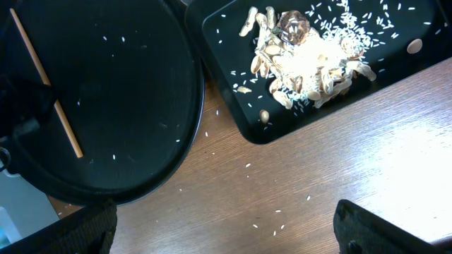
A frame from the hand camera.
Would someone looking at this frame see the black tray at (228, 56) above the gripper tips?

Yes.

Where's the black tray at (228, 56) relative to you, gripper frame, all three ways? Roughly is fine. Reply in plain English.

In the end effector's own frame, reaching the black tray at (228, 56) takes a move of 4 millimeters right, 30 millimeters up and 239 millimeters forward.

